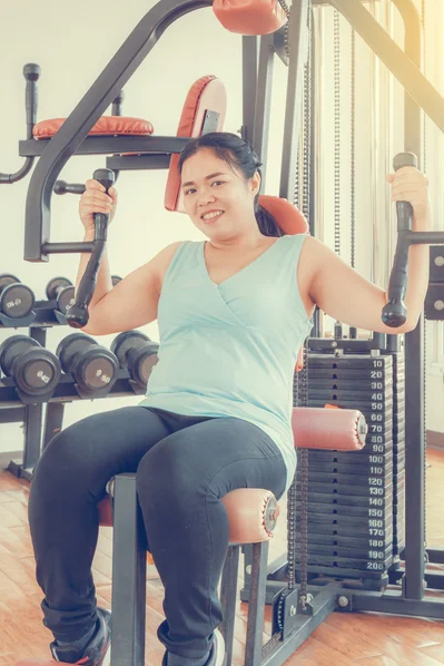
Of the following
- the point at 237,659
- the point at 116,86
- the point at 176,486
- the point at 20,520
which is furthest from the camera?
the point at 20,520

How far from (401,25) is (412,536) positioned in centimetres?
320

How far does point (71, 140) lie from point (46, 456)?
0.55 meters

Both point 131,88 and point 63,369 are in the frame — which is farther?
point 131,88

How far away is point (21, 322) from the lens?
10.9 ft

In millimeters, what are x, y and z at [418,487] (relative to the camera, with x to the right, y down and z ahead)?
(508, 397, 2032)

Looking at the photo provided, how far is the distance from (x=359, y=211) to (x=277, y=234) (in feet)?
10.6

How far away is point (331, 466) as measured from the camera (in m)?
2.16

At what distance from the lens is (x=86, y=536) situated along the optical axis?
124cm

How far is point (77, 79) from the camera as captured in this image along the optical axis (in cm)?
391

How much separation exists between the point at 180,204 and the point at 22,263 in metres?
2.24

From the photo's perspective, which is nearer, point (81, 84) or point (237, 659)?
point (237, 659)

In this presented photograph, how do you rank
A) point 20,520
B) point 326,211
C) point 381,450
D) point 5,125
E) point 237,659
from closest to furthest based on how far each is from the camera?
point 237,659 < point 381,450 < point 20,520 < point 5,125 < point 326,211

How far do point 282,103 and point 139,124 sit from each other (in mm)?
2576

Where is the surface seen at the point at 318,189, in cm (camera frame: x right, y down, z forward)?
(31, -46, 252)

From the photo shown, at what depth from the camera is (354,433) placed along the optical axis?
148 centimetres

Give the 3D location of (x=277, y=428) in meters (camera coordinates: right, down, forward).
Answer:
(0.10, 0.17, 1.39)

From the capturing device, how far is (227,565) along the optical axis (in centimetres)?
151

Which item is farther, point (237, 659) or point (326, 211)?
point (326, 211)

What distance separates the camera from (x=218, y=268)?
61.3 inches

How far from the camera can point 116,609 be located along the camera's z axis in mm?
1209

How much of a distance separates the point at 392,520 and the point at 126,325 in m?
1.03

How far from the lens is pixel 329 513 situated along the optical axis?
2149 mm
